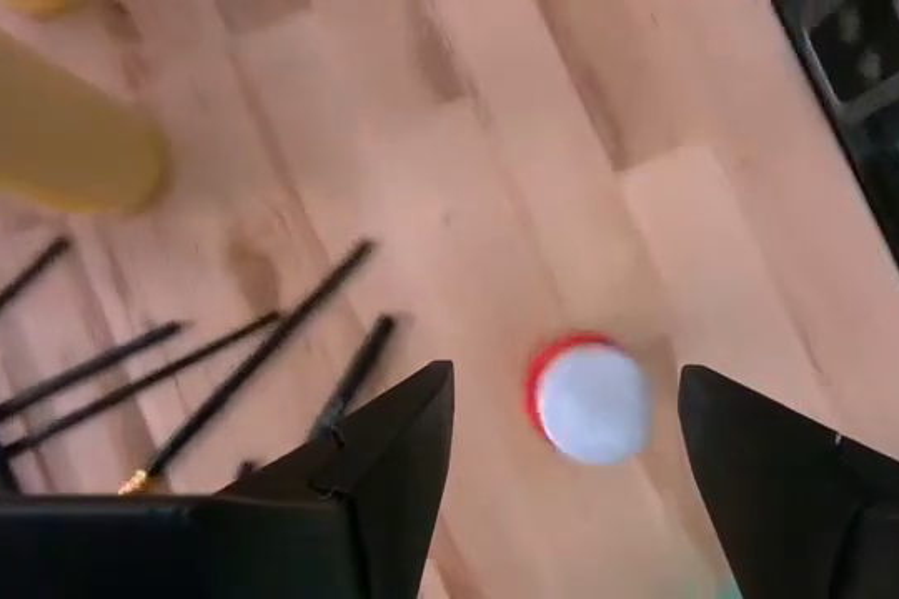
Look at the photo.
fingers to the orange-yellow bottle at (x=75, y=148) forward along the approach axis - 9 cm
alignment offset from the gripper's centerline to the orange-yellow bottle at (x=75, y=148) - left by 16 cm; up by 4 cm
